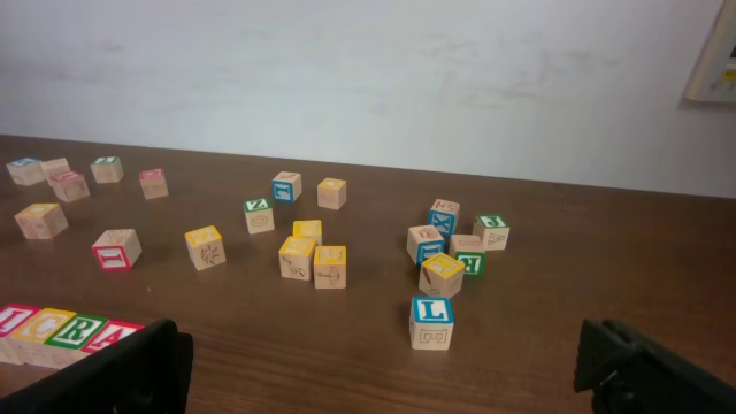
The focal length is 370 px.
Is the cube at column 41, row 220 most distant from the right or left edge of the photo? Return JSON. Answer: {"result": "right"}
Would a gripper moving from the plain wooden block at column 297, row 248 to the cube at column 41, row 220 need to go leftward in the frame? Return JSON. Answer: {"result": "yes"}
